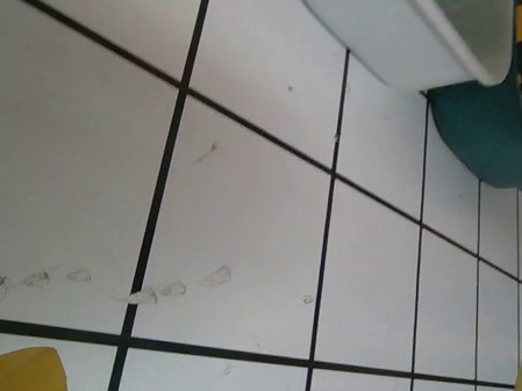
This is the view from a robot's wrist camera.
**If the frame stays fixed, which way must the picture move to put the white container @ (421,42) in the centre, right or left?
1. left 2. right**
1

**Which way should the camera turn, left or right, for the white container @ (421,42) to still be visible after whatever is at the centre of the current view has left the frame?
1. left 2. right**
2

